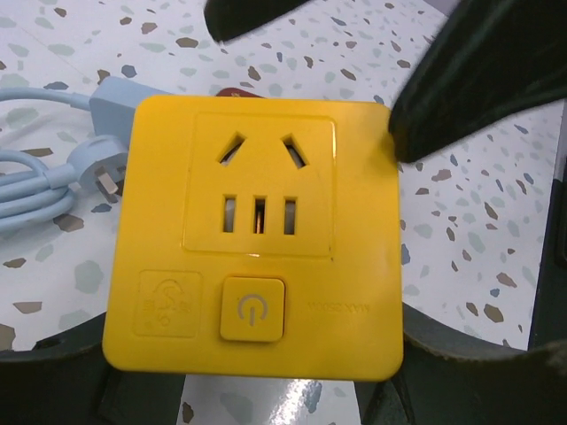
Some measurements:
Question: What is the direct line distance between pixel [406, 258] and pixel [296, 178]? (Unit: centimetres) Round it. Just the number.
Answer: 24

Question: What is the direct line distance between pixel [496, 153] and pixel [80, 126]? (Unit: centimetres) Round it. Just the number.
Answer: 42

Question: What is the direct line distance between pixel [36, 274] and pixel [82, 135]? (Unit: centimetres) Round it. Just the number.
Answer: 11

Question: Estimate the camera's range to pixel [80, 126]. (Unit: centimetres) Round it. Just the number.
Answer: 25

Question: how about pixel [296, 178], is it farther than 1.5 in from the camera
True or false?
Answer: true

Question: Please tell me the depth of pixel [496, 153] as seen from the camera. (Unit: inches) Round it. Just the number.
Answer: 16

